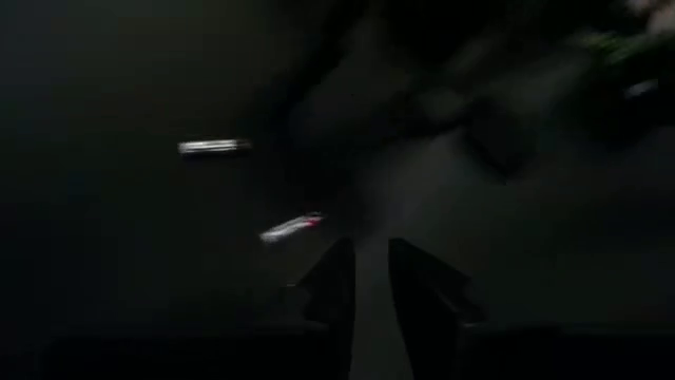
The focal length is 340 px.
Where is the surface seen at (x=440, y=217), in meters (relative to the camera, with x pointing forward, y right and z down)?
(0.280, 0.082, 0.020)

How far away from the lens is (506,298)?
27.8 centimetres

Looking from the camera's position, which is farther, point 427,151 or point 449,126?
point 427,151

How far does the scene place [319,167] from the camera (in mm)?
259

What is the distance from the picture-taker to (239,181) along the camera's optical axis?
0.24 meters

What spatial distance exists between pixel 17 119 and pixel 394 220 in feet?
0.84

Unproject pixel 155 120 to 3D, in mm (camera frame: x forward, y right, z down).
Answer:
(231, -125, -49)

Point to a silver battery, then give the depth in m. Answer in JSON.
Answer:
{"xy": [214, 147], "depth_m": 0.239}

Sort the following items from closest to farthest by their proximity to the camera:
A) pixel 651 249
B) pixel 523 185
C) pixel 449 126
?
1. pixel 449 126
2. pixel 523 185
3. pixel 651 249

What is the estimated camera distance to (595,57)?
1.360 feet

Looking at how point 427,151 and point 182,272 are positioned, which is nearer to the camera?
point 182,272

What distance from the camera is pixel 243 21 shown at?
27.5cm

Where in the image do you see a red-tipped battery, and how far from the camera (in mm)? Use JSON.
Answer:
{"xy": [290, 227], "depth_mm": 232}

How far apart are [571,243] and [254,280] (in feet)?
0.94

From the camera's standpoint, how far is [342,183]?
262 millimetres

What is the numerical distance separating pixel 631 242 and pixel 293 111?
35.8 centimetres

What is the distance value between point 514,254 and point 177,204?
26.9cm

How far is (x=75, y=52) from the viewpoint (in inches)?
8.96

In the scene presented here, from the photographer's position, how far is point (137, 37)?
24.4 centimetres
